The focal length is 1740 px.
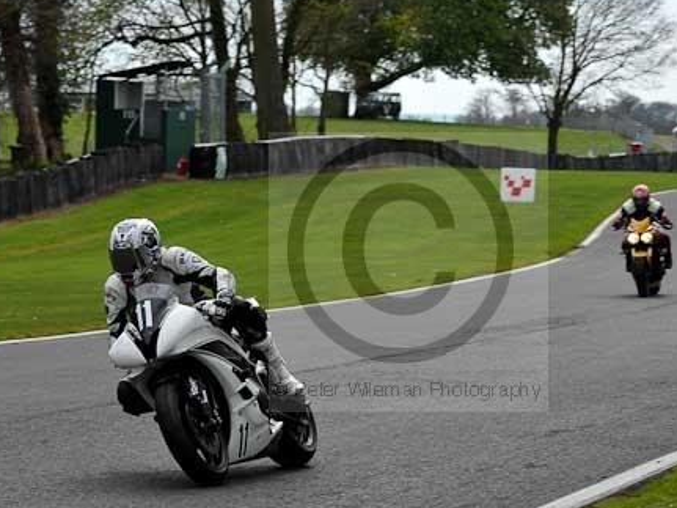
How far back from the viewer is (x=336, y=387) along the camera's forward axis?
14267 mm

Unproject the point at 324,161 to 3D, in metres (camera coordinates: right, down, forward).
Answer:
(-0.40, -2.65, 49.93)

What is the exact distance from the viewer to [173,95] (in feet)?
166

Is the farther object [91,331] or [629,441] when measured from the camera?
[91,331]

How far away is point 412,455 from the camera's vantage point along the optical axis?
11040 mm

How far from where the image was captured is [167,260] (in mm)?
10000

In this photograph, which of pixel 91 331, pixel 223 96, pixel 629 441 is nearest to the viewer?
pixel 629 441

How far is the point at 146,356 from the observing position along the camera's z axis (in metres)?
9.71

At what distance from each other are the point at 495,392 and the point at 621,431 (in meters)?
2.08

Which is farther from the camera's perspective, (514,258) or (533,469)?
(514,258)

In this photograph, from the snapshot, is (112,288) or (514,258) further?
(514,258)

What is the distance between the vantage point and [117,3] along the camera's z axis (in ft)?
171

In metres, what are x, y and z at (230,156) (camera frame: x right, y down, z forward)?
(-2.92, -2.62, 47.15)

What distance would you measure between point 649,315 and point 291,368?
6854 mm

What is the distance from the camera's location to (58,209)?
41.7 meters

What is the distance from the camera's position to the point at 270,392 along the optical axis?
10.5 meters

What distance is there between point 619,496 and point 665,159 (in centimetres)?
5566

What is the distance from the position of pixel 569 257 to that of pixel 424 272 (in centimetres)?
456

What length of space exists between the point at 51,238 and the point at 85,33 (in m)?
12.7

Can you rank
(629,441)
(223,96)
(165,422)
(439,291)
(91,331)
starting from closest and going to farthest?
(165,422)
(629,441)
(91,331)
(439,291)
(223,96)

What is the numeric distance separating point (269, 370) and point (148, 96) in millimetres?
40071

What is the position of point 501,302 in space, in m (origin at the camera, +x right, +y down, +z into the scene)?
(2.13, 0.63, 22.65)

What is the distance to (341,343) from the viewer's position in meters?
17.6
